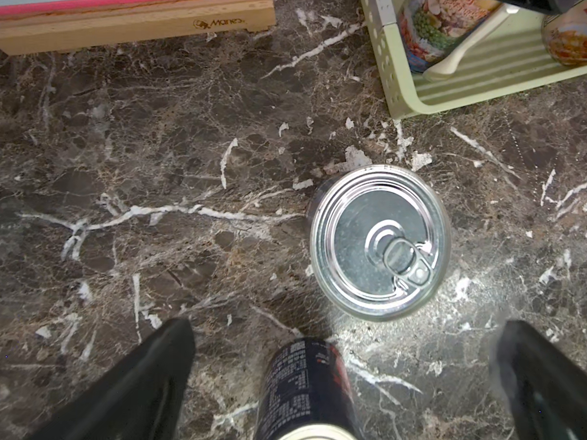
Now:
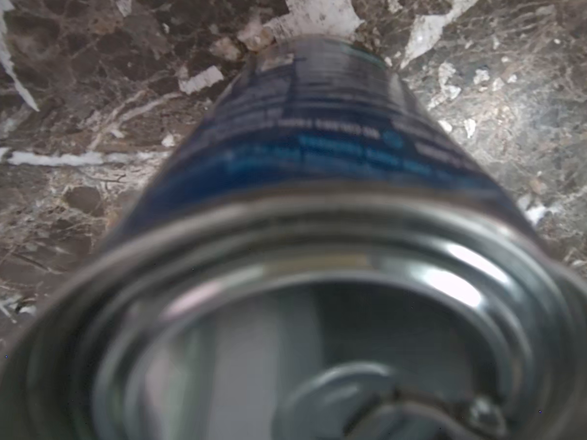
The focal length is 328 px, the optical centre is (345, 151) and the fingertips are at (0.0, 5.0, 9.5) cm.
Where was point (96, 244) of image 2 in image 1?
[218, 270]
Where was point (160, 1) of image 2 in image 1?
[295, 150]
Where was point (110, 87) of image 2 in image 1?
[262, 182]
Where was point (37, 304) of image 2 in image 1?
[159, 313]
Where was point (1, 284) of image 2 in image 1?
[147, 293]
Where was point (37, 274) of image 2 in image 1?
[173, 288]
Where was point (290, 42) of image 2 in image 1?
[344, 173]
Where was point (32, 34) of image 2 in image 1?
[240, 156]
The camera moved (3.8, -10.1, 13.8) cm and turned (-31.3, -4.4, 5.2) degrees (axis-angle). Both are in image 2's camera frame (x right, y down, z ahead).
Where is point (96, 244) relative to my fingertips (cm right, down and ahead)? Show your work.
Same point in image 1: (218, 270)
Lens distortion: small
With the camera's turn undone = (218, 270) rotated by (31.3, 4.4, -5.2) degrees = (254, 94)
Disparity in x = 254 - 96 = 158 px
Pixels from centre = 254 - 345 = -91 px
Depth = (focal length · move right - pixels from centre · move ahead) / disparity = (328 · 3.8 - (-91) · 13.8) / 158 = (1246.4 - (-1255.8)) / 158 = 2502.2 / 158 = 15.8 cm
Right of the camera ≈ -12.0 cm
Down from the camera ≈ 4.2 cm
Offset = (right, down, depth) - fingertips = (-12.0, 4.2, 15.8) - (0.0, 5.0, 9.5) = (-12.0, -0.8, 6.3) cm
Would the fingertips close on that exact spot? no
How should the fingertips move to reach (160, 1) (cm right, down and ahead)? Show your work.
Same point in image 1: (295, 150)
Lens distortion: small
With the camera's turn undone = (295, 150) rotated by (31.3, 4.4, -5.2) degrees = (306, -44)
Disparity in x = 306 - 160 = 146 px
Pixels from centre = 306 - 345 = -39 px
Depth = (focal length · move right - pixels from centre · move ahead) / disparity = (328 · 3.8 - (-39) · 13.8) / 146 = (1246.4 - (-538.2)) / 146 = 1784.6 / 146 = 12.2 cm
Right of the camera ≈ -6.9 cm
Down from the camera ≈ -5.3 cm
Offset = (right, down, depth) - fingertips = (-6.9, -5.3, 12.2) - (0.0, 5.0, 9.5) = (-6.9, -10.3, 2.7) cm
Would the fingertips close on that exact spot? no
